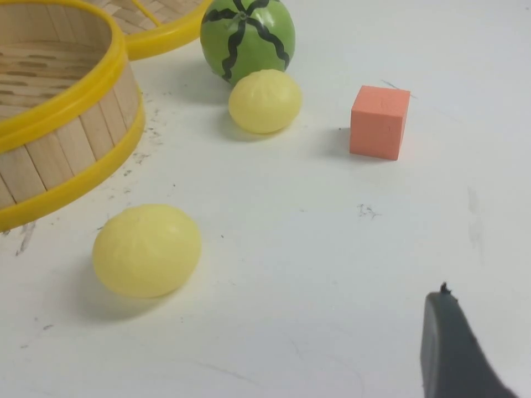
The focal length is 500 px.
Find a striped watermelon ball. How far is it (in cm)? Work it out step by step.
Position in the image: (247, 33)
Endpoints: (201, 42), (294, 42)
Apparent span = 294 - 201 = 93 px
Physical span ~ 7.1 cm
Depth = focal length * physical span / apparent span = 500 * 7.1 / 93 = 38.2 cm
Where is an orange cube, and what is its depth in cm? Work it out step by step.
Position in the image: (380, 108)
Endpoints: (371, 156), (383, 88)
Apparent span = sqrt((383 - 371)**2 + (156 - 88)**2) = 69 px
Physical span ~ 4.6 cm
Depth = focal length * physical span / apparent span = 500 * 4.6 / 69 = 33.3 cm
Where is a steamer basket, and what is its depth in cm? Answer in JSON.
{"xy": [40, 123], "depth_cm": 28.7}
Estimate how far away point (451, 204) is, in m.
0.309
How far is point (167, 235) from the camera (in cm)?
25.5
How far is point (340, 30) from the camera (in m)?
0.489
